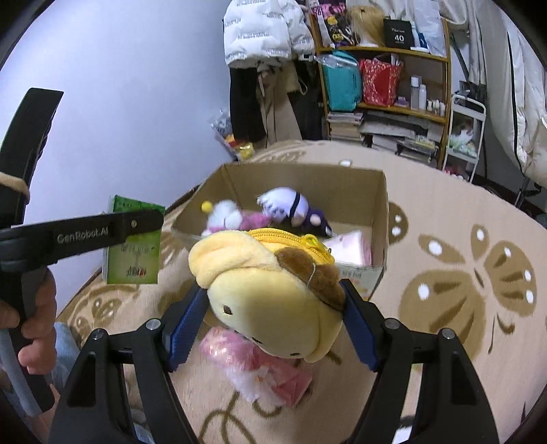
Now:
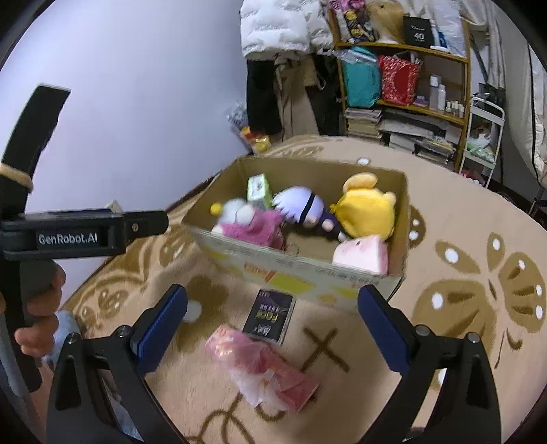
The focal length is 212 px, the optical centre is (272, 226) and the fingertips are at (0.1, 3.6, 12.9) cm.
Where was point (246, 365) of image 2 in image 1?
[240, 363]
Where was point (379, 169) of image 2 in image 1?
[359, 169]
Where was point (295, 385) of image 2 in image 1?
[289, 380]
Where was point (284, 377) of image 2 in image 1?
[278, 372]
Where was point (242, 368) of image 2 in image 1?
[237, 366]
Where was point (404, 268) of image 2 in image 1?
[384, 260]
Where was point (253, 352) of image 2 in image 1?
[246, 349]
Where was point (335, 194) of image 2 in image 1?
[318, 193]
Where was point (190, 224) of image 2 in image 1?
[179, 230]
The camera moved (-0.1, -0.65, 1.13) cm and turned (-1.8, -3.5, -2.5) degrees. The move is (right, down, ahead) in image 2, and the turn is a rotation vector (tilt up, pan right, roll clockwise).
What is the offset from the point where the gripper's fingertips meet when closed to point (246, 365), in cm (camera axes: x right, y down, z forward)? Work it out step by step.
Same point in image 1: (240, 363)
Lens distortion: too large to triangulate
Depth by eye: about 17.7 cm
Right of the camera: about -2.6 cm
Down from the camera: about 13.9 cm
From the fingertips = (right, down, depth) - fingertips = (-2.6, 13.9, 17.7) - (0.1, 3.6, 12.9) = (-2.7, 10.3, 4.8) cm
Between the fingers? no
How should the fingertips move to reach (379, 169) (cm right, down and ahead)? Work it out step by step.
Same point in image 1: (359, 169)
Lens distortion: too large to triangulate
Depth by eye: about 22.2 cm
Right of the camera: about 12.7 cm
Down from the camera: about -6.8 cm
From the fingertips = (right, down, depth) - fingertips = (12.7, -6.8, 22.2) - (0.1, 3.6, 12.9) = (12.6, -10.4, 9.3) cm
Between the fingers? no
